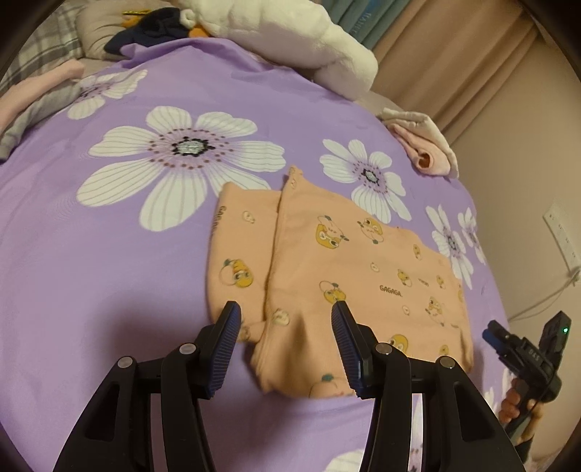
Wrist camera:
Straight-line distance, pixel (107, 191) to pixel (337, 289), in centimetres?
~23.5 centimetres

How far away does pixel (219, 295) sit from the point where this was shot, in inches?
Its depth is about 5.7 inches.

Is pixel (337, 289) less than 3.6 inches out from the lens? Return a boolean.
false

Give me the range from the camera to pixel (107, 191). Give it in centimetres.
That's 15.1 centimetres.

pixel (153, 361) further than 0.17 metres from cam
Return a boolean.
false

